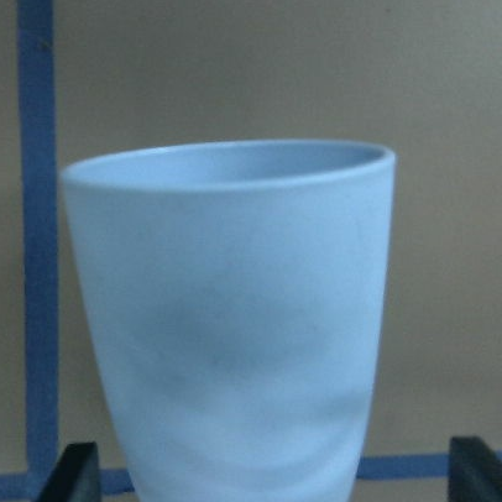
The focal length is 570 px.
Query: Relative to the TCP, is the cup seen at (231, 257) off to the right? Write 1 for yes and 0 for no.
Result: 0
